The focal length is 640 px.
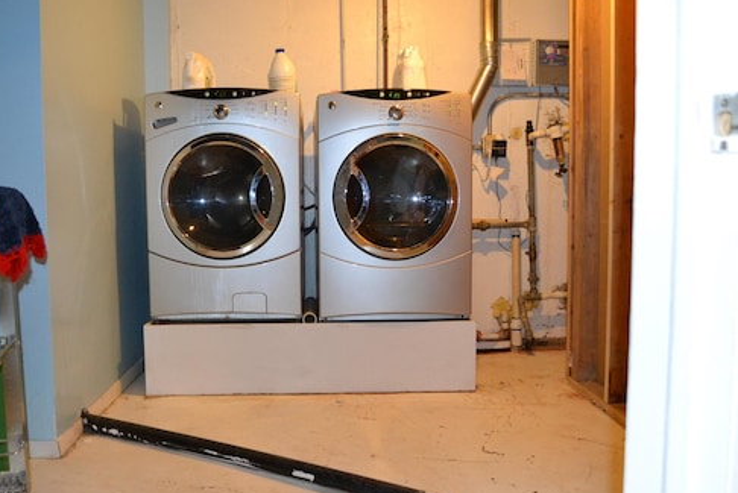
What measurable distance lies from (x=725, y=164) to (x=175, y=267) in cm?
225

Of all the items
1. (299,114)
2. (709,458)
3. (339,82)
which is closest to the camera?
(709,458)

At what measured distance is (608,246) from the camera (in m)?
2.41

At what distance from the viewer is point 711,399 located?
1.85ft

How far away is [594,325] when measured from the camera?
2621mm

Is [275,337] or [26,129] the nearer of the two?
[26,129]

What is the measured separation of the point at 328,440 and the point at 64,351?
0.89 metres

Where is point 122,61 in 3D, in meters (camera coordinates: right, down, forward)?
(-1.07, -0.80, 2.72)

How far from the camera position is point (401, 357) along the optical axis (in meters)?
2.54

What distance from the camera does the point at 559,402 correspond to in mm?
2461

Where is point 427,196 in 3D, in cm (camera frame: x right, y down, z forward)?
(24, -21, 271)

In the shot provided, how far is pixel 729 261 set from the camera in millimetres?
559

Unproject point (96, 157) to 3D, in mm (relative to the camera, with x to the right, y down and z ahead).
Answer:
(-1016, -334, 2330)

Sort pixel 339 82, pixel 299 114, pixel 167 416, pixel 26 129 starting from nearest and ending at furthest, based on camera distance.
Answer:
pixel 26 129, pixel 167 416, pixel 299 114, pixel 339 82

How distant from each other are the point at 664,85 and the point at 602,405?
2.02 m

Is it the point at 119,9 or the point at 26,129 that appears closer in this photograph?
the point at 26,129

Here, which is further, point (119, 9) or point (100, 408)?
point (119, 9)

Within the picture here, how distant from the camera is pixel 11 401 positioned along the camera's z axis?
1469mm

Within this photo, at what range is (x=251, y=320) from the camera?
8.37ft

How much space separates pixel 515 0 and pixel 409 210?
4.64ft

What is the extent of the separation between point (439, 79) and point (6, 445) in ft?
8.55

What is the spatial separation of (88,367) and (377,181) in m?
1.34

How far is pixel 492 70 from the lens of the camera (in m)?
3.30
